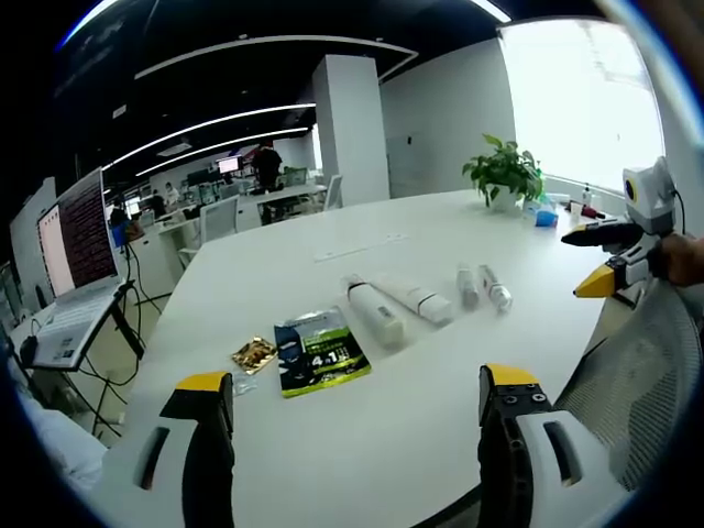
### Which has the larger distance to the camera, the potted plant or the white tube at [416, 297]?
the potted plant

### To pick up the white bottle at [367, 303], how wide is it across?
roughly 4.4cm

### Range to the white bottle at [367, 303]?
roughly 35.1cm

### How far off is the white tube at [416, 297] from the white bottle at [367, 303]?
roughly 8.1cm

